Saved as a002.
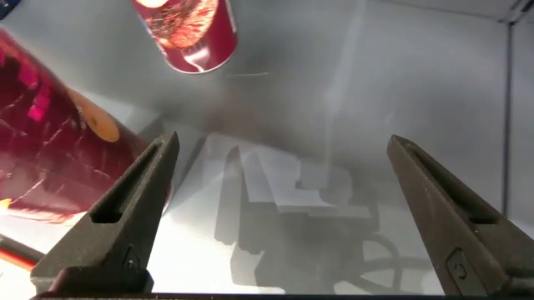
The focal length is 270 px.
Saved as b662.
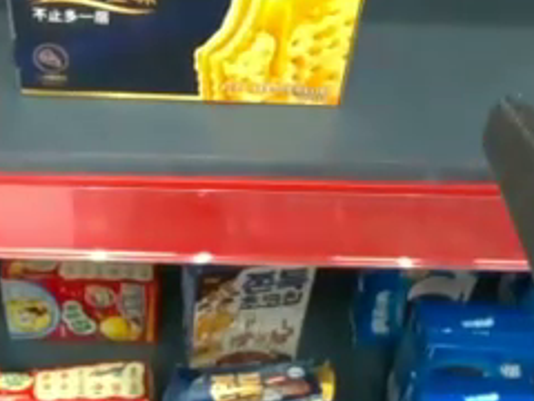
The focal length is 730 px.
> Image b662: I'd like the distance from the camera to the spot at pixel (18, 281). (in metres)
0.648 m from the camera.
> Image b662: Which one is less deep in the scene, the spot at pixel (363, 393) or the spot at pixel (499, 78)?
The spot at pixel (499, 78), it seems.
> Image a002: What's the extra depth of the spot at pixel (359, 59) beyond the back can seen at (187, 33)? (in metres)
The spot at pixel (359, 59) is 0.037 m farther back.
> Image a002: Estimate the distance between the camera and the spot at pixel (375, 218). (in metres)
0.183 m, roughly.
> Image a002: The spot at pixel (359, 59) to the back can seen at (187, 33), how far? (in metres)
That's roughly 0.146 m.
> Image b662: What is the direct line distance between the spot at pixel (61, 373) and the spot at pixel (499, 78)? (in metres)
approx 0.414 m
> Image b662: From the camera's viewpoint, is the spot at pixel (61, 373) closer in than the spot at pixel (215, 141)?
No.
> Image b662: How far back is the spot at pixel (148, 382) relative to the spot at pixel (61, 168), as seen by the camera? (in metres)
0.310 m, approximately.
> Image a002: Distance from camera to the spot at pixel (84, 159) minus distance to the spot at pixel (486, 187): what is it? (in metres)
Roughly -0.066 m.
